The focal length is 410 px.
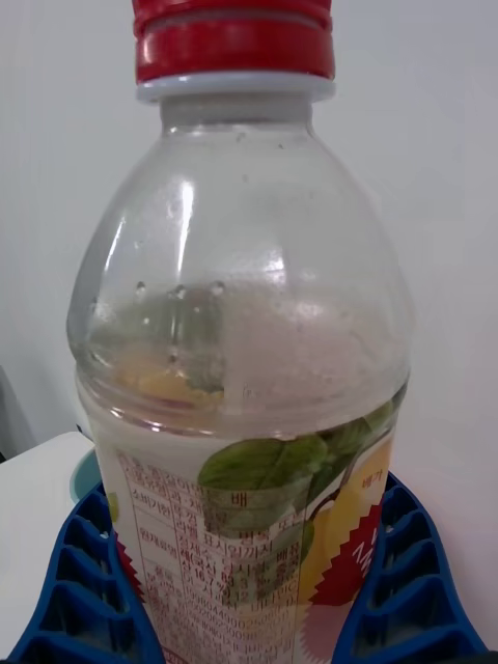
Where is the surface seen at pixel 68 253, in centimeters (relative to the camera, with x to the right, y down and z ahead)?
(-27.6, -12.8, 63.7)

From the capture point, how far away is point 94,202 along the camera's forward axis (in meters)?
0.526

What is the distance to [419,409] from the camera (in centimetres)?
28.7

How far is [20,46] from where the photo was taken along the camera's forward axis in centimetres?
53.6

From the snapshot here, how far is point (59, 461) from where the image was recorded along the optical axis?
0.838 meters

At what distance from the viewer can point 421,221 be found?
246mm

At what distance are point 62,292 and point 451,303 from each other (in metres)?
0.645

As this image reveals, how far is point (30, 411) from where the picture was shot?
3.898 feet

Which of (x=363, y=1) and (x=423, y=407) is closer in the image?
(x=363, y=1)

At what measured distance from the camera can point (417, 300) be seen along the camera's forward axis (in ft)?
0.859

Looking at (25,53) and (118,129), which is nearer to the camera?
(118,129)

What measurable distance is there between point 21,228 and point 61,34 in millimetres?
391

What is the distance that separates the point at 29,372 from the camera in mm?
1060

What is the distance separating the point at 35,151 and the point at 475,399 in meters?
0.658

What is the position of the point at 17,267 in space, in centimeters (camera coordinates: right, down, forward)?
(-47.7, -14.3, 84.7)

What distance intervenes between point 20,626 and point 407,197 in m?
0.624

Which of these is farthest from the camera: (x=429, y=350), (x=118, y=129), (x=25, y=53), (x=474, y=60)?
(x=25, y=53)

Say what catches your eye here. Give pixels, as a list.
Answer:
- PET bottle (244, 341)
